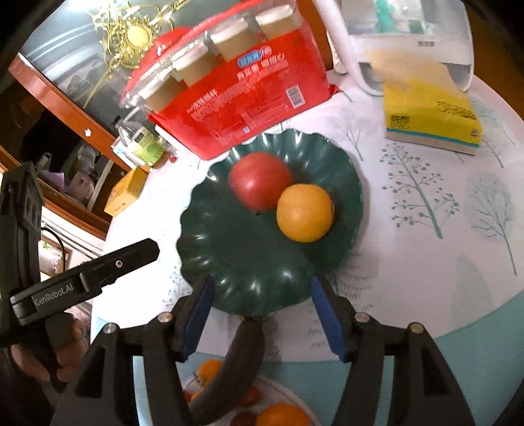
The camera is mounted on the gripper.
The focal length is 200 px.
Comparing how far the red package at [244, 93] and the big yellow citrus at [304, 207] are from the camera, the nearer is the big yellow citrus.
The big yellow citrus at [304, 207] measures 5 cm across.
